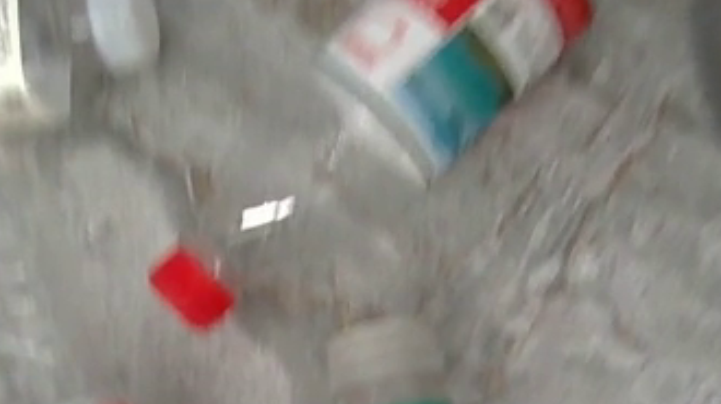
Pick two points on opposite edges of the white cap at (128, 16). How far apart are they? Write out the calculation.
Real span: about 2.7 cm
Endpoints: (91, 24), (155, 11)
Span in the image = sqrt((155 - 91)^2 + (24 - 11)^2) = 65 px
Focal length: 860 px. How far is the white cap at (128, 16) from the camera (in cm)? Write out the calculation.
Depth = focal length * real span / span in the image = 860 * 2.7 / 65 = 35.7 cm
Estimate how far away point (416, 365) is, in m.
0.291
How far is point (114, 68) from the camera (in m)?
0.354
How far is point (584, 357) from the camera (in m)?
0.325
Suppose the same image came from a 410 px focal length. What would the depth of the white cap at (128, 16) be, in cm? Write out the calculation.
Depth = focal length * real span / span in the image = 410 * 2.7 / 65 = 17.0 cm
